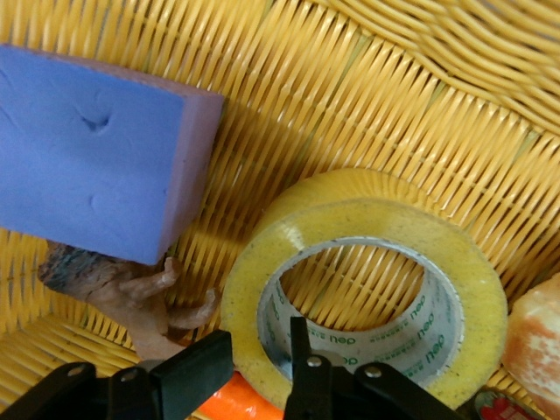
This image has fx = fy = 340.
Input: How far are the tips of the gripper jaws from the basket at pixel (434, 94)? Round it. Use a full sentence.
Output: The distance separating the basket from the fingertips is 5 in.
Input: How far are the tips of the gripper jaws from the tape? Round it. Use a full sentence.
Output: The distance separating the tape from the fingertips is 3 in.
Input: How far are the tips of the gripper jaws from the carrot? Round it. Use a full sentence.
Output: The distance separating the carrot from the fingertips is 2 in.
